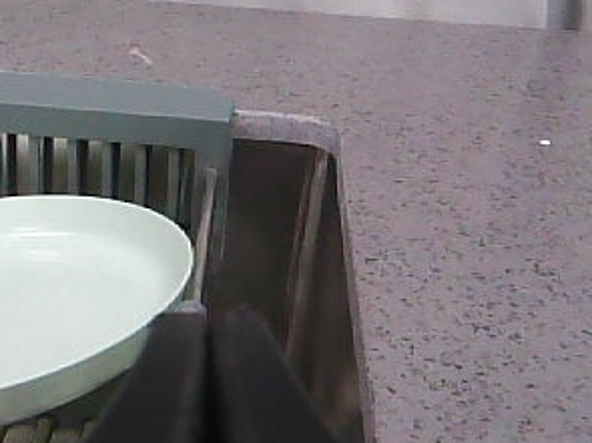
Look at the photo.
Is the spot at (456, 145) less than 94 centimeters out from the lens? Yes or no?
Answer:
Yes.
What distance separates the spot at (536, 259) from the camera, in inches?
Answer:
Roughly 15.2 inches from the viewpoint.
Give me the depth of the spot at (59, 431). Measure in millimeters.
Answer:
I'd say 385 millimeters.
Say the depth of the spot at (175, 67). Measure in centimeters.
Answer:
Its depth is about 53.7 centimeters.
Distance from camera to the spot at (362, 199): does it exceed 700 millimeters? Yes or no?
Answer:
No.
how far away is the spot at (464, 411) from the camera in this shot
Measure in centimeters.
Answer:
Depth: 30.2 centimeters.
